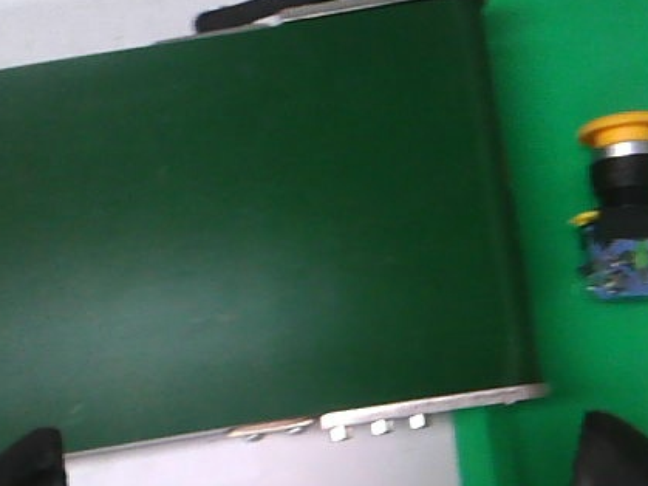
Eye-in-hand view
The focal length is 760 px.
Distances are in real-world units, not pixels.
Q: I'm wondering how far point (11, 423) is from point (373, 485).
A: Around 0.15 metres.
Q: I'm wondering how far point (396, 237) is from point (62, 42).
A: Around 0.21 metres.
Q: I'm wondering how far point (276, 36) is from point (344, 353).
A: Around 0.13 metres.
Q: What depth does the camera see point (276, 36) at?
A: I'd estimate 0.30 metres.
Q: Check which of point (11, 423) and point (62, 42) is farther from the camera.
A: The more distant is point (62, 42).
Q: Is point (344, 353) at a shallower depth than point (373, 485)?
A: yep
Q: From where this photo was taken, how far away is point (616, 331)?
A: It's roughly 0.33 metres from the lens.
